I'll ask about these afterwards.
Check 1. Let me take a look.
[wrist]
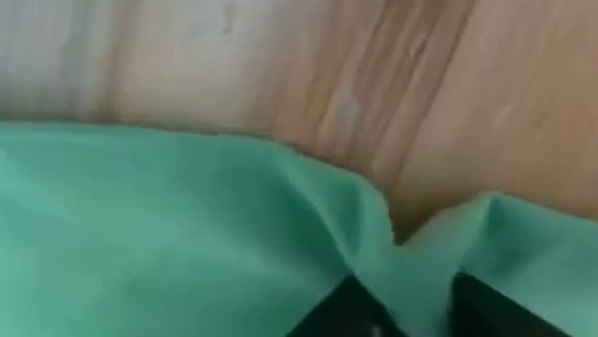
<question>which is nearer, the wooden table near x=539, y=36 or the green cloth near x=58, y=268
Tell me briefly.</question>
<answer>The wooden table, it seems.</answer>
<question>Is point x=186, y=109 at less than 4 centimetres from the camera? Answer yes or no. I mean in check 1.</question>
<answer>No</answer>
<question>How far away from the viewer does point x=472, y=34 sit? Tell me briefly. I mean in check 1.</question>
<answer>Depth: 8 centimetres.</answer>
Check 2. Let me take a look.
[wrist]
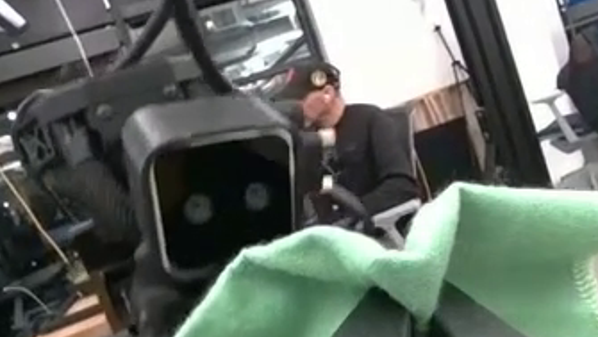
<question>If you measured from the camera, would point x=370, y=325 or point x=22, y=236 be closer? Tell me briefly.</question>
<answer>Point x=370, y=325 is in front.</answer>
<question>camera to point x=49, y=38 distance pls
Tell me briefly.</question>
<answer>418 centimetres, roughly.</answer>
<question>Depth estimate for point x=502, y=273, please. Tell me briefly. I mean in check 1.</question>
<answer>It's roughly 9 centimetres from the lens.</answer>
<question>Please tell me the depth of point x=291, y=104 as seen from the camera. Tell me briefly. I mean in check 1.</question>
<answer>9 centimetres from the camera.</answer>
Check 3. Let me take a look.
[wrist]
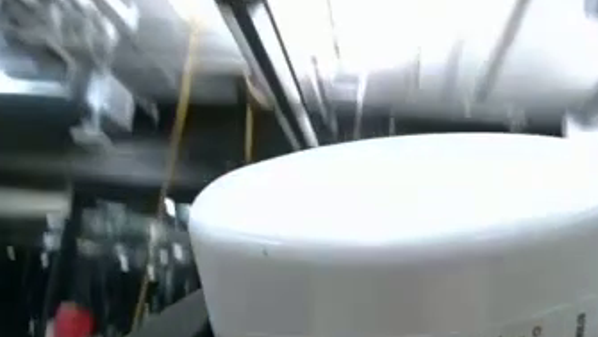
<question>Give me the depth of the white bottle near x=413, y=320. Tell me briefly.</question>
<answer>Approximately 6 centimetres.</answer>
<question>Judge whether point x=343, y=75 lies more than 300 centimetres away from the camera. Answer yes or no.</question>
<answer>Yes</answer>
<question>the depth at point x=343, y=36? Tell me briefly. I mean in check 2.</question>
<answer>Its depth is about 448 centimetres.</answer>
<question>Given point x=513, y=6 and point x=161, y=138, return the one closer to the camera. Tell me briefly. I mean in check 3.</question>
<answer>Point x=513, y=6, I think.</answer>
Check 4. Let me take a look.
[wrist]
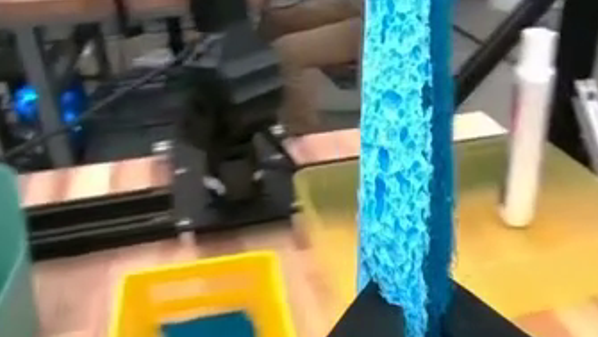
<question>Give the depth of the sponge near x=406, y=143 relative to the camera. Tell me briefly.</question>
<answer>I'd say 10 centimetres.</answer>
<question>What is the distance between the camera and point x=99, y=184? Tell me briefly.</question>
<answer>Estimated at 68 centimetres.</answer>
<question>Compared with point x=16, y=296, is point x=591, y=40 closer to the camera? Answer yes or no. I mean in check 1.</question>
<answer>Yes</answer>
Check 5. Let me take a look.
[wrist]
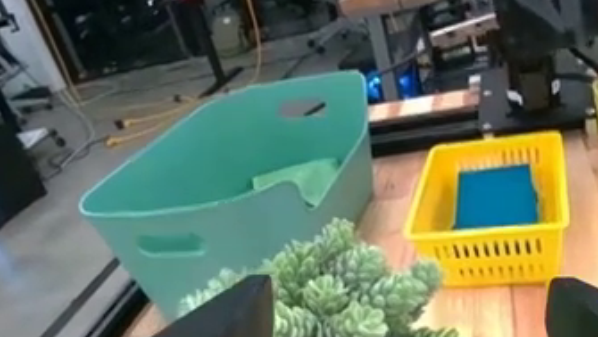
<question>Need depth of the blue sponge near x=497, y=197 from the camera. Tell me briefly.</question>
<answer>The depth is 46 centimetres.</answer>
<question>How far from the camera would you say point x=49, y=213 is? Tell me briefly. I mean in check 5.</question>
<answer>Estimated at 352 centimetres.</answer>
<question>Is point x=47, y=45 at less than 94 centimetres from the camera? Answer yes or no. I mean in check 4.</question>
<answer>No</answer>
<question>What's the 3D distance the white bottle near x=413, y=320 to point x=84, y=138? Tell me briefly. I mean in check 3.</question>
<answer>I'd say 516 centimetres.</answer>
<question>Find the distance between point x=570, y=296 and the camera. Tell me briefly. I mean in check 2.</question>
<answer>The depth is 10 centimetres.</answer>
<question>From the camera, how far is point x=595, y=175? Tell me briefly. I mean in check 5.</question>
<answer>Close to 50 centimetres.</answer>
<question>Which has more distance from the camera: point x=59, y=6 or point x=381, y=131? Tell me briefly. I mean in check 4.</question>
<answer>Point x=59, y=6 is deeper.</answer>
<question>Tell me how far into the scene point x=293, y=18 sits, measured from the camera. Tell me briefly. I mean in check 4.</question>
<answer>225 centimetres.</answer>
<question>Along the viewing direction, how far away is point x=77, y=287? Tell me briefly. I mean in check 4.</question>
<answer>The depth is 52 centimetres.</answer>
